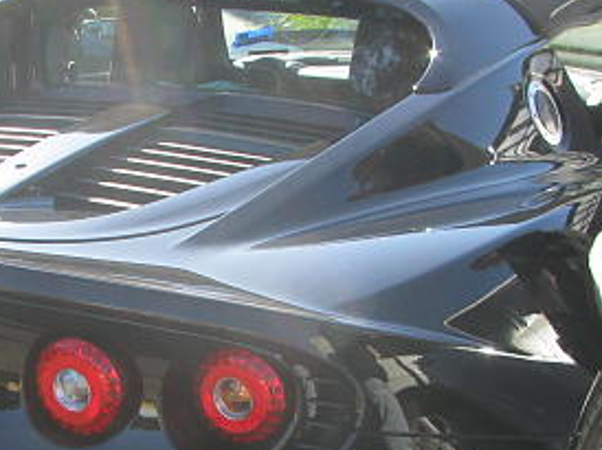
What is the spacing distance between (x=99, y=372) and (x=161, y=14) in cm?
158

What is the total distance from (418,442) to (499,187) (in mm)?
897

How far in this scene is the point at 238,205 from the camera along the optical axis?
2.66m

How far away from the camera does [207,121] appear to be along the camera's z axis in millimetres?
3312

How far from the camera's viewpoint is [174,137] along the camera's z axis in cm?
320

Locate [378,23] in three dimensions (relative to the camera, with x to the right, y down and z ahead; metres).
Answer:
(0.17, -0.44, 3.31)

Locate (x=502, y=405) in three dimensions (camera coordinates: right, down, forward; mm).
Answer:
(312, 281, 2344)

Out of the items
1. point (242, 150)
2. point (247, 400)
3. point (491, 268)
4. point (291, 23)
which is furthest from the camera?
point (291, 23)

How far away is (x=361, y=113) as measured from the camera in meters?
3.29

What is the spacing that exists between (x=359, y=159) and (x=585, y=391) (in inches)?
24.4

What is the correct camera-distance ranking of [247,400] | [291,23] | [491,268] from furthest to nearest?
1. [291,23]
2. [491,268]
3. [247,400]

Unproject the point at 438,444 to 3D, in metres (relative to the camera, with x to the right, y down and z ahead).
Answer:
(0.20, 0.33, 2.23)

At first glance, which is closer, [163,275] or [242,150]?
[163,275]

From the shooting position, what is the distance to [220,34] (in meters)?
3.62

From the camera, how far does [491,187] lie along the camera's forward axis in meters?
2.98

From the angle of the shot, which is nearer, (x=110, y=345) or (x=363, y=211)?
(x=110, y=345)

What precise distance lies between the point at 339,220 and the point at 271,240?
0.61 ft

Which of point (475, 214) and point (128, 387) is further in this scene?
point (475, 214)

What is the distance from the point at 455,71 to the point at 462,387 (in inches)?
39.7

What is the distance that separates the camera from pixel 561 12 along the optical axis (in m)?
3.62

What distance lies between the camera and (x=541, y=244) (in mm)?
2763

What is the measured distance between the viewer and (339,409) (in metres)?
2.16

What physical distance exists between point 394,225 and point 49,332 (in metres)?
0.73
